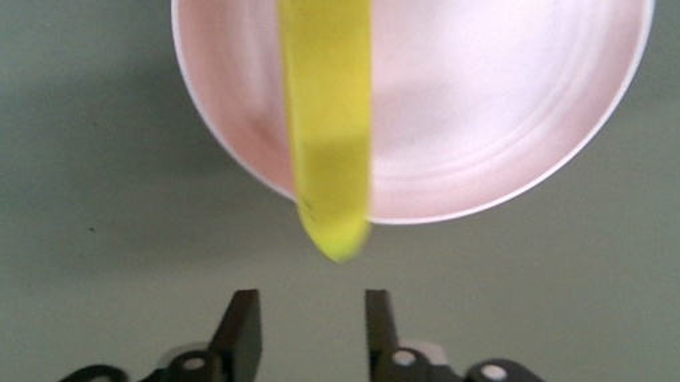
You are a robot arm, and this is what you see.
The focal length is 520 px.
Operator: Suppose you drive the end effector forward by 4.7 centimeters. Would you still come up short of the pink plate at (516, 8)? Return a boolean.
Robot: True
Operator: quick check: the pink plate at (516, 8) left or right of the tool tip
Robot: Right
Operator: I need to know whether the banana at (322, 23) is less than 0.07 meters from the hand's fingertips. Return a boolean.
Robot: False
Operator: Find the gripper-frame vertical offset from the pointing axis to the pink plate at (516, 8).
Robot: Up by 10.5 centimeters
